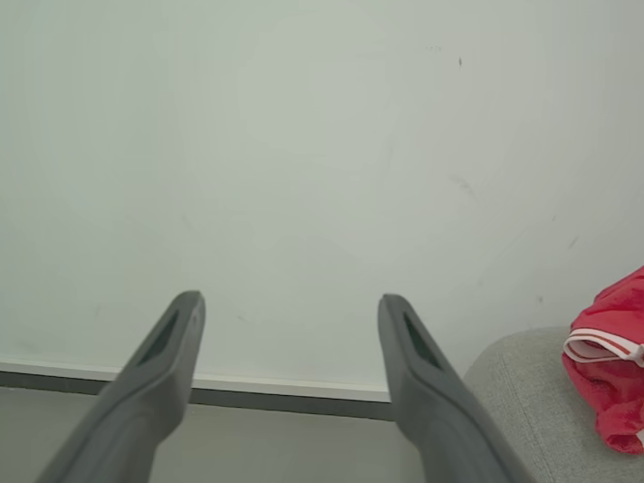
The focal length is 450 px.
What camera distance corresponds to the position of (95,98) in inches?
25.84

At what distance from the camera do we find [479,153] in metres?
0.619

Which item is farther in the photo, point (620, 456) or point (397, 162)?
point (397, 162)

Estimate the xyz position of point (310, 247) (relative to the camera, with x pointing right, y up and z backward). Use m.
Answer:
(-0.019, -0.011, -0.694)

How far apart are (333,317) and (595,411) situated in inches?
17.96

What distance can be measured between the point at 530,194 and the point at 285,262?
36.7 centimetres

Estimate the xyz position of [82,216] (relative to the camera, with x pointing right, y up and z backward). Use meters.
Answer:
(-0.401, 0.043, -0.723)

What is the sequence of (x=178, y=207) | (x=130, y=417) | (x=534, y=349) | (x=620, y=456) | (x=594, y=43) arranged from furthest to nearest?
(x=178, y=207)
(x=594, y=43)
(x=534, y=349)
(x=620, y=456)
(x=130, y=417)

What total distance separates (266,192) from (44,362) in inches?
23.59

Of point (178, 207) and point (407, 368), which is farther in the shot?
point (178, 207)

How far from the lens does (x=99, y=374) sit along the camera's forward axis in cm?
82.5

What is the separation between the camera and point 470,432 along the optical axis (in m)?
0.070

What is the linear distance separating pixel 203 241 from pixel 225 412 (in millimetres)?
339

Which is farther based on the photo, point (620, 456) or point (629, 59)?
point (629, 59)

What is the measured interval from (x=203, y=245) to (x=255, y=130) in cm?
20.4

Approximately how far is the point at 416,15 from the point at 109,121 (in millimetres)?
459

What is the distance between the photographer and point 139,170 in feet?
2.250

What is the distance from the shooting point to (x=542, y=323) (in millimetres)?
688

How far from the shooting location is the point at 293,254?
0.701 m

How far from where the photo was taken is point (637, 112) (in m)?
0.578

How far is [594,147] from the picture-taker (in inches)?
23.53

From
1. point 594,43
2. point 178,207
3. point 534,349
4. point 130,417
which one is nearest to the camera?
point 130,417

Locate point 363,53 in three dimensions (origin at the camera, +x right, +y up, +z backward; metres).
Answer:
(0.053, 0.242, -0.596)
